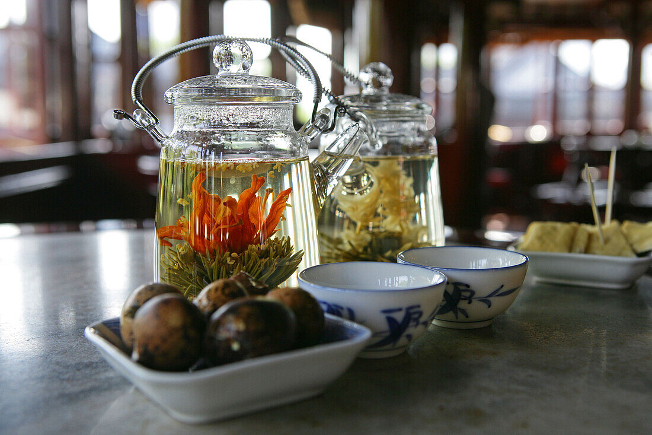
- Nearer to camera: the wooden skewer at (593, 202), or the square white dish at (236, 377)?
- The square white dish.
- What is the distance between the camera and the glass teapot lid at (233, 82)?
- 51.6 centimeters.
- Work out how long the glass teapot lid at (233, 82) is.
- 7.7 centimeters.
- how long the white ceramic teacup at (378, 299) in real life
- 7.2 centimeters.
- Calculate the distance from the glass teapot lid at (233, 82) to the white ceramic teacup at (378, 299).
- 16.4 centimeters.
